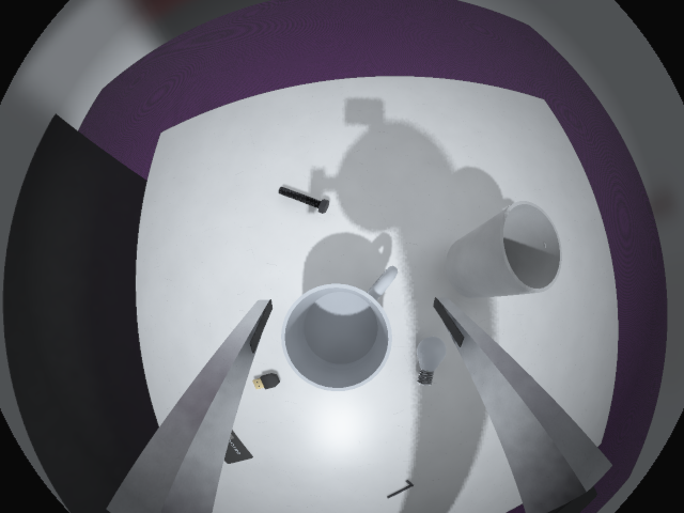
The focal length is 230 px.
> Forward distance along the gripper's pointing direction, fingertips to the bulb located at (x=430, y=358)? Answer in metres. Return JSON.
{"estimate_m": 0.045}
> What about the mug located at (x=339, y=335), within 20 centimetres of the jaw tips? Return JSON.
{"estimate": true}
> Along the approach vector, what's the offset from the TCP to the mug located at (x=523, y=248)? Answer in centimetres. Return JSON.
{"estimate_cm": 6.8}
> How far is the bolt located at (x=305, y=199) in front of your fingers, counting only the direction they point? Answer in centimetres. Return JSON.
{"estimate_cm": 15.9}
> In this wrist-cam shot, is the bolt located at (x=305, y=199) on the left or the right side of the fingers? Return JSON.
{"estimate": "left"}
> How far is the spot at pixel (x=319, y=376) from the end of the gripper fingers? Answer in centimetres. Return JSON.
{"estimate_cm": 9.5}
